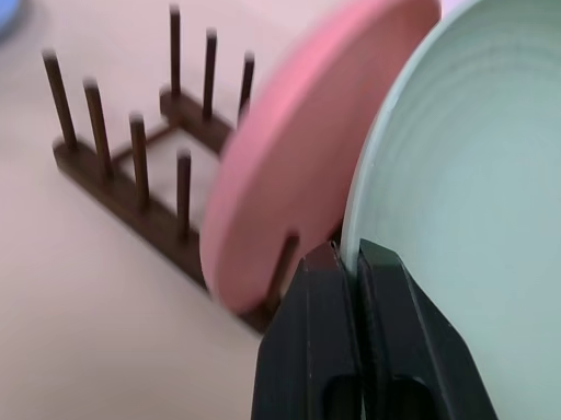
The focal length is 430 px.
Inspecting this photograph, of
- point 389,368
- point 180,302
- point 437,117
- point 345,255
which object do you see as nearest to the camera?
point 389,368

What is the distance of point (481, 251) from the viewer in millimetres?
133

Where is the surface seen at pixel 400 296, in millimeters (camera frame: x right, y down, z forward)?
(20, 15, 72)

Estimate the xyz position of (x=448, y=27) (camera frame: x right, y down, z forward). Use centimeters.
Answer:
(4.3, -4.7, 10.9)

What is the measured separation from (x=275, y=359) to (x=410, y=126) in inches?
3.14

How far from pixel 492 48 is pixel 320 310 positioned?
0.105 m

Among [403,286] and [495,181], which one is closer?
[403,286]

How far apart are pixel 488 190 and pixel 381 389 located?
9.5 cm

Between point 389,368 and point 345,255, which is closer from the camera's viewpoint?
point 389,368

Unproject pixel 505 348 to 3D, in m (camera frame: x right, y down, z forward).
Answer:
(0.074, 0.045, 0.137)

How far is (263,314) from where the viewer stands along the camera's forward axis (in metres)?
0.262

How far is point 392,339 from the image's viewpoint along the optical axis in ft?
0.214

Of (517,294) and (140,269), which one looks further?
(140,269)

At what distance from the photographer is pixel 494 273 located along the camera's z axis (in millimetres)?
136

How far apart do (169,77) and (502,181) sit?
314 millimetres

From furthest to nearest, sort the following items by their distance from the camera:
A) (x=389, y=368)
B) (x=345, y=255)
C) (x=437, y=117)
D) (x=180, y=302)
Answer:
(x=180, y=302) > (x=437, y=117) > (x=345, y=255) > (x=389, y=368)

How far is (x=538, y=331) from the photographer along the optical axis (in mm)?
143

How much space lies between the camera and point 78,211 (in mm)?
286

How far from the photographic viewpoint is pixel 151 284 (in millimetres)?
266

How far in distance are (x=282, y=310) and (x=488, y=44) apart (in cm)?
10.6

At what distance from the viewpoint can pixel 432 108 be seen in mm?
123

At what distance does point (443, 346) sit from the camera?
0.213ft

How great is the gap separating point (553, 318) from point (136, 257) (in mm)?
227
